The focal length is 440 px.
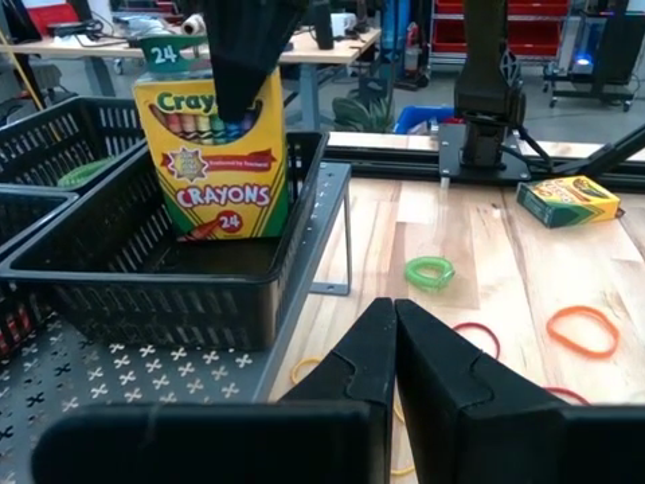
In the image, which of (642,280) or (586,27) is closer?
(642,280)

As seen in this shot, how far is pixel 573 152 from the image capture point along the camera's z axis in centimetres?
67.8

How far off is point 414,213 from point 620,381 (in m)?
0.302

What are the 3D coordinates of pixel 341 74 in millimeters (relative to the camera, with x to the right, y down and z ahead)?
(137, -1142, 2976)

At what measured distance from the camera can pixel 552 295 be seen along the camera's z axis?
414 mm

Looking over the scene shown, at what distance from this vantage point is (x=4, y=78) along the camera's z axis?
241.4 centimetres

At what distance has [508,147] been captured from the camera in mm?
627

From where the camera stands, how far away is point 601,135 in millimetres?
2811

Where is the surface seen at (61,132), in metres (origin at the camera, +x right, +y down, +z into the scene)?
(-0.198, -0.083, 0.345)

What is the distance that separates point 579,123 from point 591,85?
2.046ft

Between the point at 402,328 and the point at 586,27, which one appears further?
the point at 586,27

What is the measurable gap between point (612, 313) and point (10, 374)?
0.451 meters

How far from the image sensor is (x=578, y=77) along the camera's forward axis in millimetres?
3345

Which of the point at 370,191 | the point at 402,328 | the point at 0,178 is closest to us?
the point at 402,328

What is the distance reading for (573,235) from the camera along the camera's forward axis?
495mm

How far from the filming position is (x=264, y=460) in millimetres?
36

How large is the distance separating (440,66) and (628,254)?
4.016m

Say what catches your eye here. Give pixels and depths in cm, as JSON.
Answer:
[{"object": "Crayola crayon box", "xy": [214, 153], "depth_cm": 24.2}]
